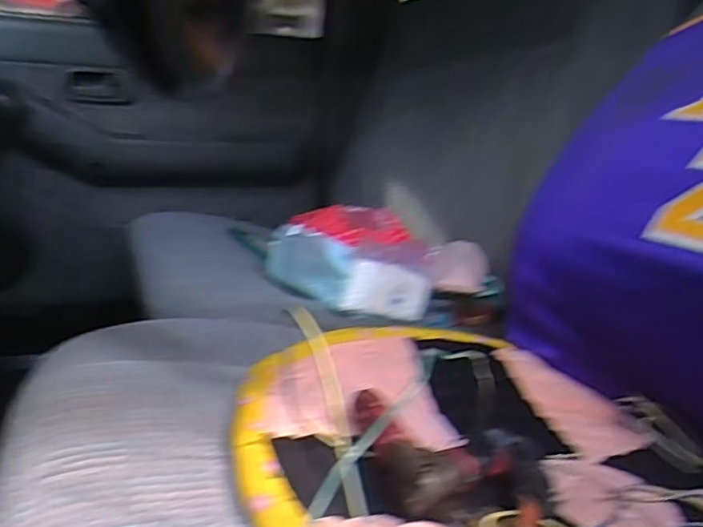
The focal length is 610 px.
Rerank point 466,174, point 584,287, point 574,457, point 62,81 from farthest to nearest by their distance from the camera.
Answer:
point 62,81 → point 466,174 → point 584,287 → point 574,457

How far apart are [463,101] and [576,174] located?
427mm

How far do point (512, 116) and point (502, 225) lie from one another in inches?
6.00

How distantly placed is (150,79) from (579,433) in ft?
3.530

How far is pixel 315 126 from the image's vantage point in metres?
1.373

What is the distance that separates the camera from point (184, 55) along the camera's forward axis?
1.244 metres

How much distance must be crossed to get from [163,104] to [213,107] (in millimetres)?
101

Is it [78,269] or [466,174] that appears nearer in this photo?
[466,174]

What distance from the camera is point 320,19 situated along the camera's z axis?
1.302 meters

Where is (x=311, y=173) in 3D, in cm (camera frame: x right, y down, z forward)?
(-9.1, -20.4, 138.8)

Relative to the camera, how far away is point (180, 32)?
4.025 feet

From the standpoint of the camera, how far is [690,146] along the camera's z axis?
0.502m

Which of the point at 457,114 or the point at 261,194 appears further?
the point at 261,194

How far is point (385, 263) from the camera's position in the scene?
631 mm

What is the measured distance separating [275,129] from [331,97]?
0.470ft

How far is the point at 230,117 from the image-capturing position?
131.1cm

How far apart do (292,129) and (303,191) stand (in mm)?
140

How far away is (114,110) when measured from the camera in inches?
47.99

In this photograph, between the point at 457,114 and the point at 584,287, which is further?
the point at 457,114

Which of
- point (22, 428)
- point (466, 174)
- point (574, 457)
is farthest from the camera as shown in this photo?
point (466, 174)

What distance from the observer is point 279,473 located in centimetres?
30.1

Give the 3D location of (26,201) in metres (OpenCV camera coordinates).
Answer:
(-0.623, -0.119, 1.175)

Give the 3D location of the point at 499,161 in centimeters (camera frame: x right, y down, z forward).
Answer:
(20.8, -14.4, 86.5)
